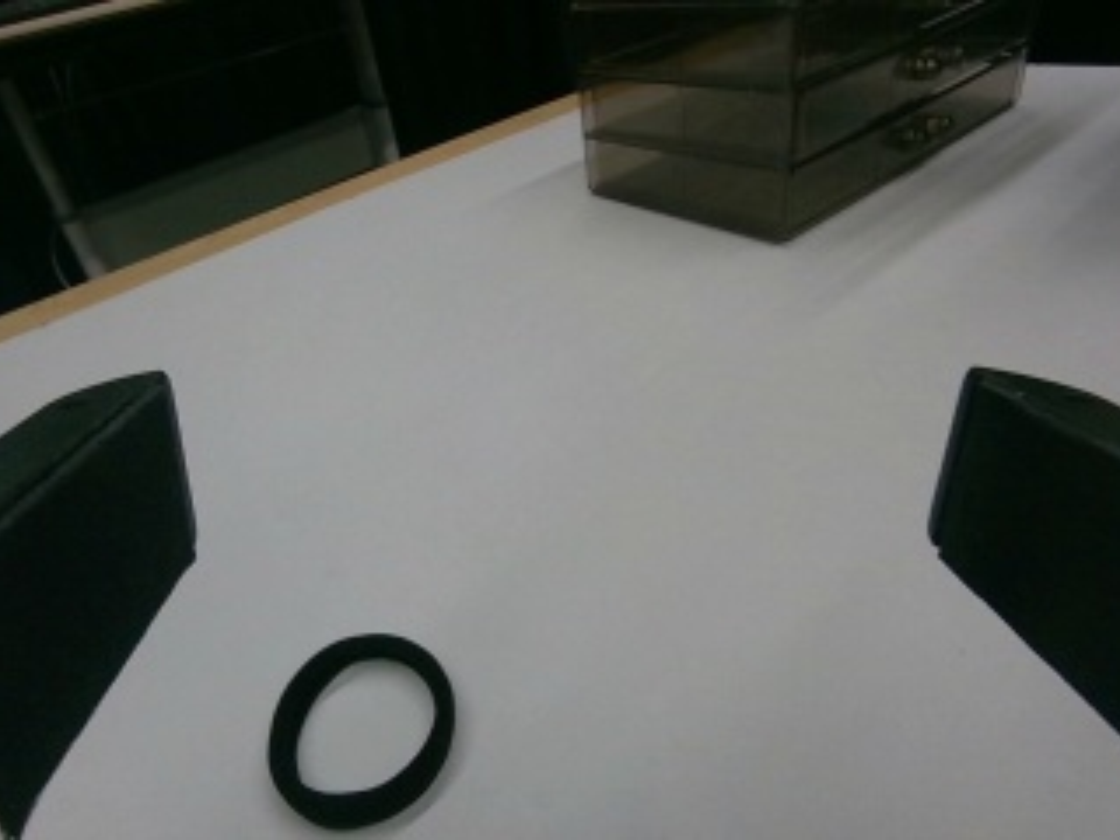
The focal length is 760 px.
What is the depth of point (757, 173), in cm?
34.9
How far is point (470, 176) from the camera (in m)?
0.518
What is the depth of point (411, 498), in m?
0.255
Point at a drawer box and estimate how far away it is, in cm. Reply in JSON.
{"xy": [796, 106], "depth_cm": 32.3}
